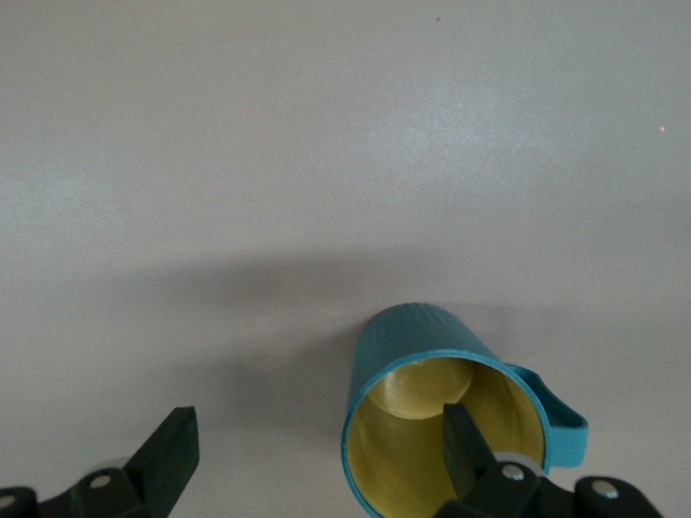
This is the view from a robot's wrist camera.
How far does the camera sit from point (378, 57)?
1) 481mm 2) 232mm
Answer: 2)
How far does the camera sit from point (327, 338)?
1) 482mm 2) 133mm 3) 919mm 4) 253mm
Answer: 4)
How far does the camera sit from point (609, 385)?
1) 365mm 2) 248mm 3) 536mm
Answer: 2)
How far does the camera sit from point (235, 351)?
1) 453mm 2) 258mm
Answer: 2)
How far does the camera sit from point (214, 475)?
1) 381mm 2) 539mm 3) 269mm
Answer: 3)
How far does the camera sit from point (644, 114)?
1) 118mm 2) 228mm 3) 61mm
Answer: 2)
